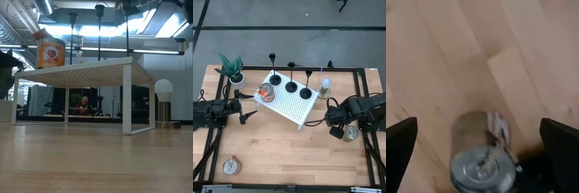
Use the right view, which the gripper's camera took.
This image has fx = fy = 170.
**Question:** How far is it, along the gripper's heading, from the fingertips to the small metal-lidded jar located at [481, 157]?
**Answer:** Approximately 60 mm.

